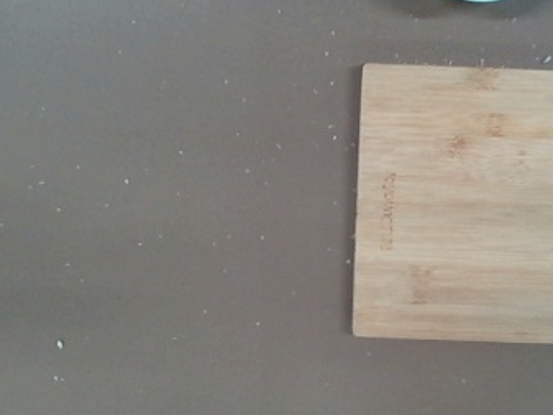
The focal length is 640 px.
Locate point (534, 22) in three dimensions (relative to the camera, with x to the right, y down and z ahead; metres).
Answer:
(0.206, -0.148, 0.491)

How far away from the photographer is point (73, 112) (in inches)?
21.96

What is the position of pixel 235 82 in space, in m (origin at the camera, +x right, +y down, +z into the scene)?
(-0.032, -0.102, 0.534)

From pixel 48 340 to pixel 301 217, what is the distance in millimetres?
268

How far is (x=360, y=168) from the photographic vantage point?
52.3 cm

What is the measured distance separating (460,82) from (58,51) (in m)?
0.33

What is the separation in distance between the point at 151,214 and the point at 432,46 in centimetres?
27.8

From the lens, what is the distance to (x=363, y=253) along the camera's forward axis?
0.54m

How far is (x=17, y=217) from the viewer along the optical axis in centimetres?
58.8

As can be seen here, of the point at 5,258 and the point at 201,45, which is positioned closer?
the point at 201,45

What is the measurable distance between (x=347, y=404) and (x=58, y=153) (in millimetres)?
345

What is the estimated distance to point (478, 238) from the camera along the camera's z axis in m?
0.53

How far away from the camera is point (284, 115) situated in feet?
1.76

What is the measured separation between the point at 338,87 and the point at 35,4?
253 millimetres

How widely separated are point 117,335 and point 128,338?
0.01 m

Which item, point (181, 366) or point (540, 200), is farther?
point (181, 366)

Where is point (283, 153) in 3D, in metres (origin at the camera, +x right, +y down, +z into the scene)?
(0.007, -0.045, 0.543)

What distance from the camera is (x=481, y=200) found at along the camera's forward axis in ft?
1.69

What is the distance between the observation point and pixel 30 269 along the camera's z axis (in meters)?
0.60

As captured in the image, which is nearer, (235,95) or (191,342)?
(235,95)

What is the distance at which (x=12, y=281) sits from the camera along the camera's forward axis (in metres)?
0.60
